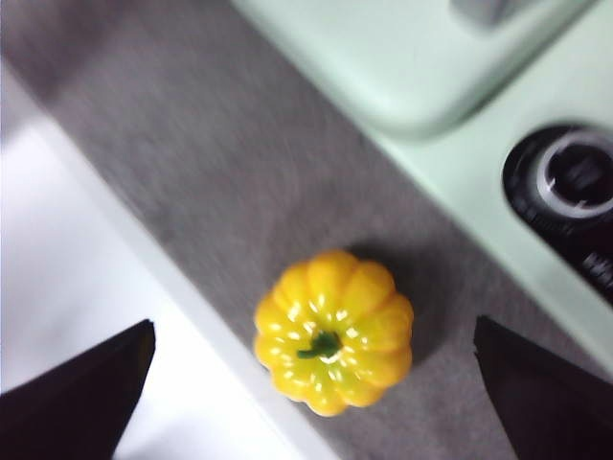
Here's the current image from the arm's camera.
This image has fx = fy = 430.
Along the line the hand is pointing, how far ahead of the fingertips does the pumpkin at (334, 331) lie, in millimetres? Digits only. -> 77
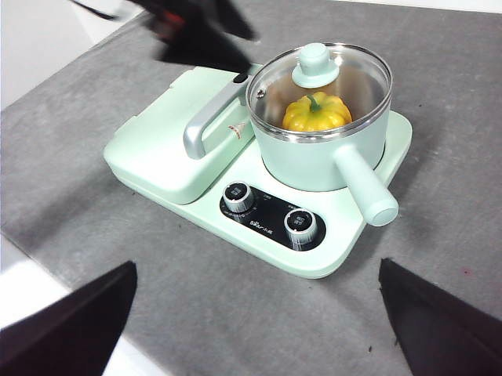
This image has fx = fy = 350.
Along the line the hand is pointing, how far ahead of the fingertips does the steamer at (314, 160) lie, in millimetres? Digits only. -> 246
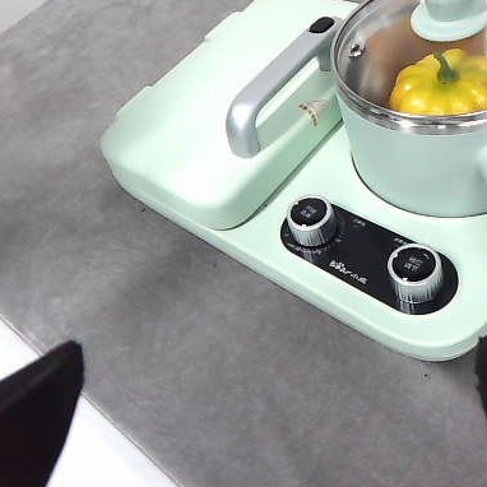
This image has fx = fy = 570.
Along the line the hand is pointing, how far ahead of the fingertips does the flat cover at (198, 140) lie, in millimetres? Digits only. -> 348
